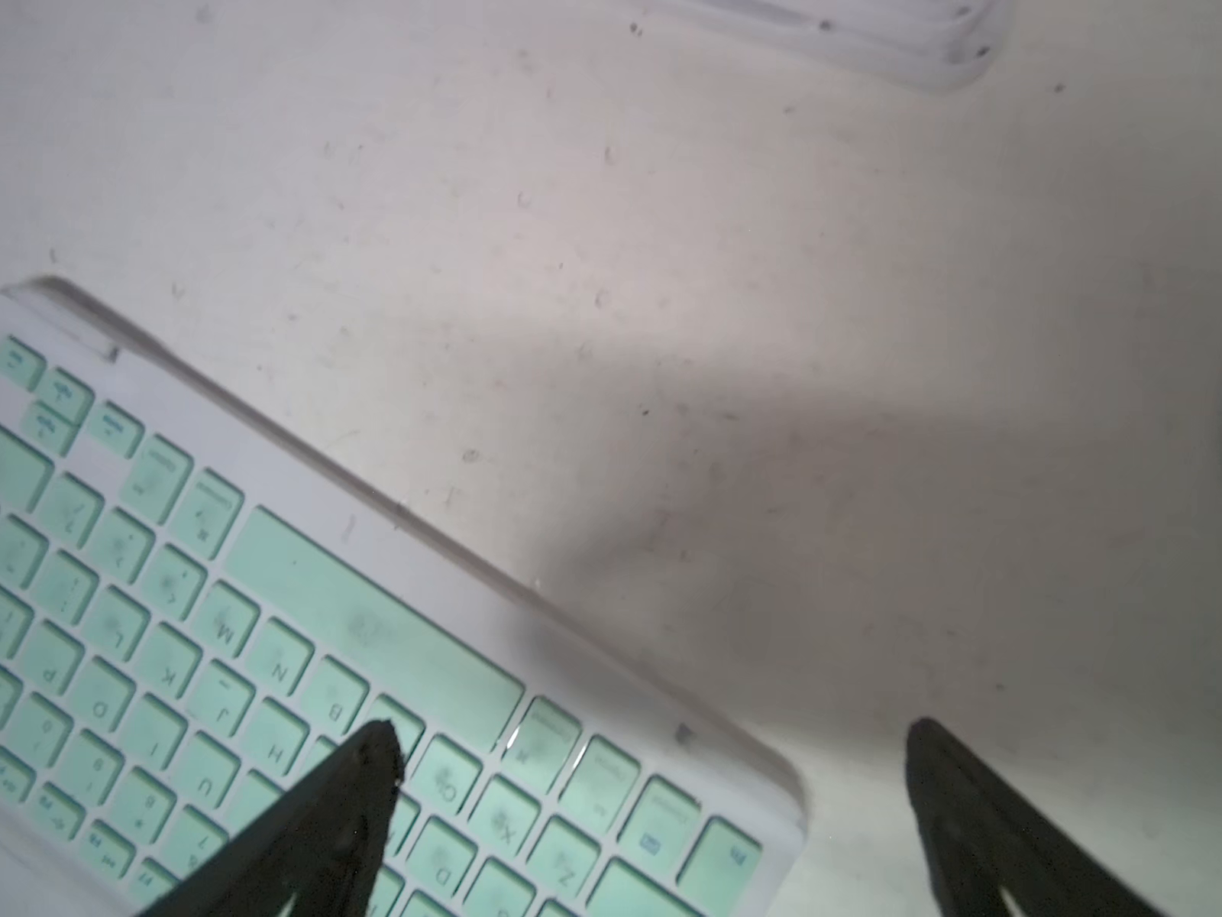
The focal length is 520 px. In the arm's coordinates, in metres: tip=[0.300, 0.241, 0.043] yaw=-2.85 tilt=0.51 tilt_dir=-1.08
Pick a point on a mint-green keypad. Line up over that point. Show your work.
Mint-green keypad: pixel (70, 504)
Spot straight below the gripper: (668, 677)
Offset right in the image ≈ -0.161 m
Offset up in the image ≈ 0.038 m
Image right, in the arm's axes = (cos(yaw), sin(yaw)) = (cos(-2.85), sin(-2.85)) = (-0.958, -0.287)
Image up, in the arm's axes = (-sin(yaw), cos(yaw)) = (0.287, -0.958)
Move = offset right · image right + offset up · image up = -0.161 · (-0.958, -0.287) + 0.038 · (0.287, -0.958) = (0.165, 0.010) m
Goal = tip + move = (0.300, 0.241) + (0.165, 0.010) = (0.465, 0.251) m
Distance to move = √(0.165² + 0.010²) = 0.165 m
Lined up before moving (within 0.02 m)? 0.165 ≥ 0.02, so no
